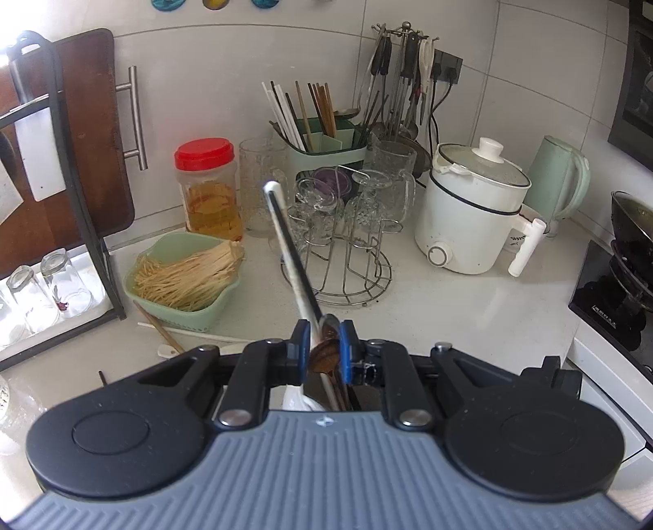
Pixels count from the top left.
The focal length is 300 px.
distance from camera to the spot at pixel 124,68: 12 in
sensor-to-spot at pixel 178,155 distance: 16 in
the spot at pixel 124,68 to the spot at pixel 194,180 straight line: 9 in
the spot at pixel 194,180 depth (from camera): 16 in
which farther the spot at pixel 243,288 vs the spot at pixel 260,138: the spot at pixel 260,138
